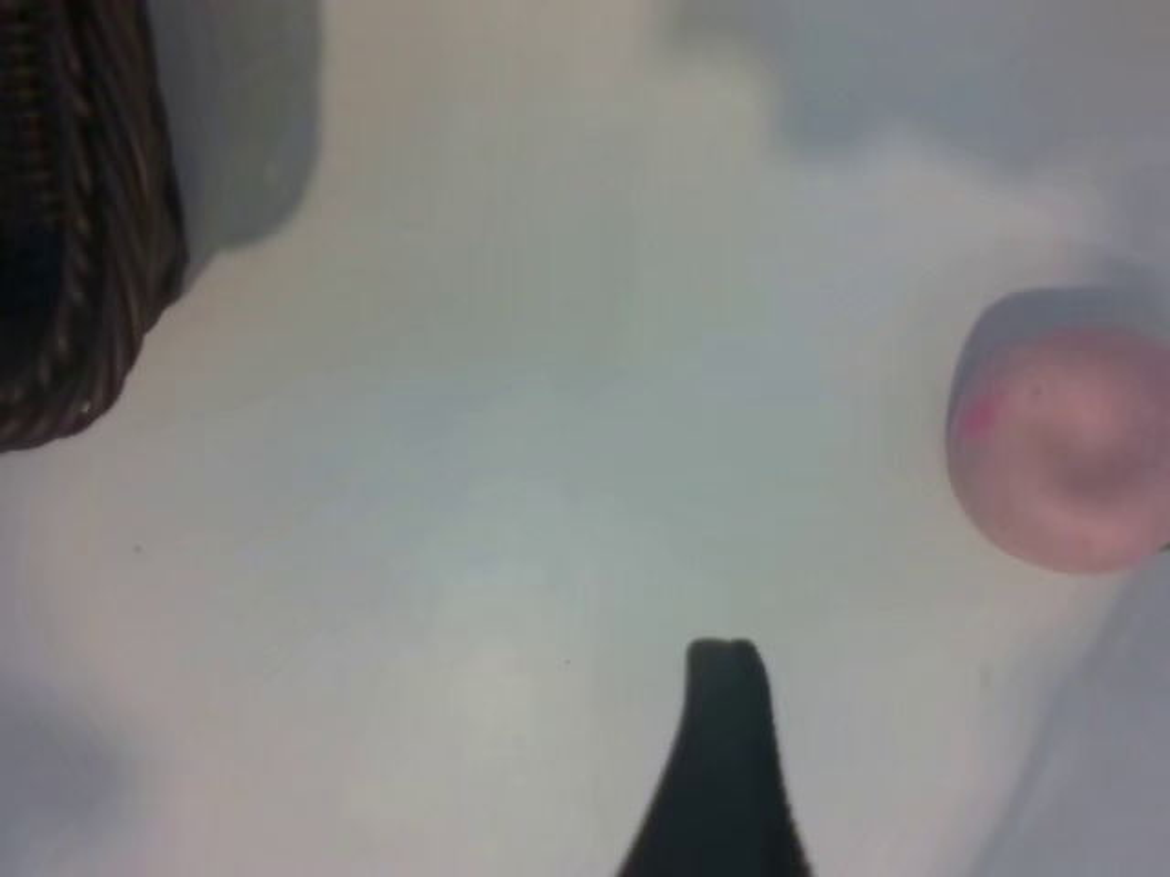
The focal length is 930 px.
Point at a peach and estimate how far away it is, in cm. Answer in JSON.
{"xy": [1064, 437], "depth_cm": 20.0}
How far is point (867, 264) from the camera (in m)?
0.224
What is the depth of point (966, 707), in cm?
22.7
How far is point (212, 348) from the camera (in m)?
0.234
